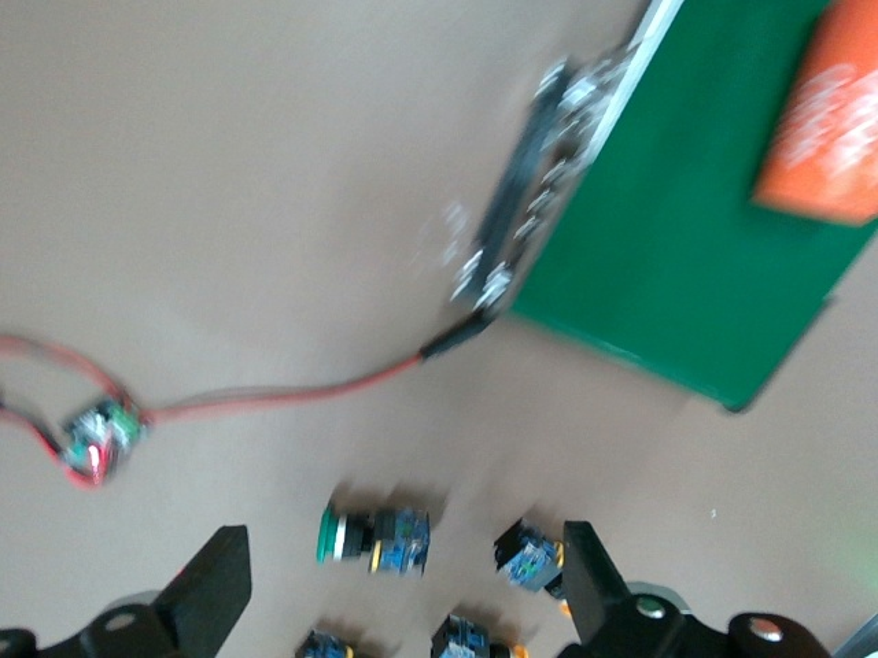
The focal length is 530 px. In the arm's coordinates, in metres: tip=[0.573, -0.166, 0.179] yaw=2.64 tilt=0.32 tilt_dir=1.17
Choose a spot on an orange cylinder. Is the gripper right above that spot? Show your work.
Orange cylinder: pixel (818, 174)
Where the gripper would land: (415, 315)
Offset right in the image ≈ 0.175 m
Offset up in the image ≈ 0.093 m
Image right, in the arm's axes = (cos(yaw), sin(yaw)) = (cos(2.64), sin(2.64)) = (-0.877, 0.481)
Image up, in the arm's axes = (-sin(yaw), cos(yaw)) = (-0.481, -0.877)
Move = offset right × image right + offset up × image up = 0.175 × (-0.877, 0.481) + 0.093 × (-0.481, -0.877) = (-0.198, 0.003) m
New position = tip + move = (0.573, -0.166) + (-0.198, 0.003) = (0.375, -0.163) m
Distance to move = √((-0.198)² + 0.003²) = 0.198 m
Lined up (within 0.02 m)? 0.198 ≥ 0.02, so no
